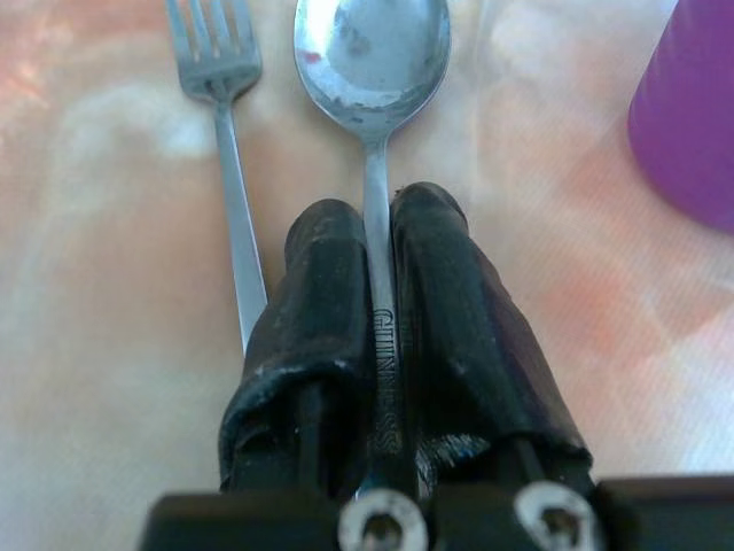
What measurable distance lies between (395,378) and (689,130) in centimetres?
7.6

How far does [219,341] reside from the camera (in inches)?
3.87

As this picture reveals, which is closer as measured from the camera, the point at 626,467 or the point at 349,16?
the point at 626,467

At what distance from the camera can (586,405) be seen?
91mm

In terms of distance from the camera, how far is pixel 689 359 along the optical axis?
3.64 inches

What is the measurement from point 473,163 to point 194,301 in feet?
0.242

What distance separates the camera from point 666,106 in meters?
0.093

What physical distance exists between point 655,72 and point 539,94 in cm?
2.9

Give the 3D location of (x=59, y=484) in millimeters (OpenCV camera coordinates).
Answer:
(-60, 41, 88)

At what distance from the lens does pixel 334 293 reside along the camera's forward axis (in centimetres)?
6.6

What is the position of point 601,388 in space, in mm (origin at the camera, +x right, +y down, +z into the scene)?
(47, 23, 92)

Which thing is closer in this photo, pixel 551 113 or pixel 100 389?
pixel 100 389

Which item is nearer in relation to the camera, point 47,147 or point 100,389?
point 100,389

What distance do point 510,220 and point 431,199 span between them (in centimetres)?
2.4

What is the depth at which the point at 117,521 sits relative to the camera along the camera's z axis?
0.085 meters

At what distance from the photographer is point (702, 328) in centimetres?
9.5

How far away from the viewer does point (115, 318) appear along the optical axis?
103 mm
